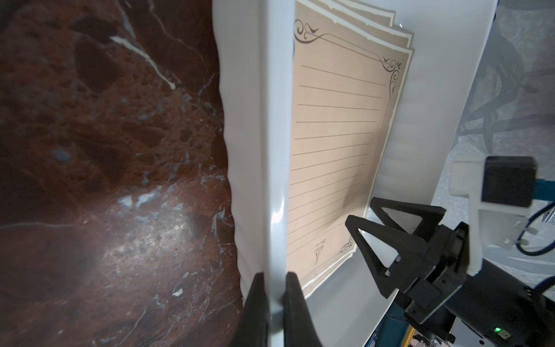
How far is the paper at pixel (x=349, y=68) displaced vertically from the end effector's aim, in the end effector frame?
Answer: In the eye-in-hand camera, the up/down gap between the gripper's aim and the paper at pixel (x=349, y=68) is 8.8 centimetres up.
does the gripper need to shift left to line up with the paper at pixel (x=349, y=68)
Return a boolean.
Answer: False
The paper at pixel (x=349, y=68): how far in front of the fingers, along the direction the hand points?
Answer: The axial distance from the jaws to the paper at pixel (x=349, y=68) is 11.7 centimetres.
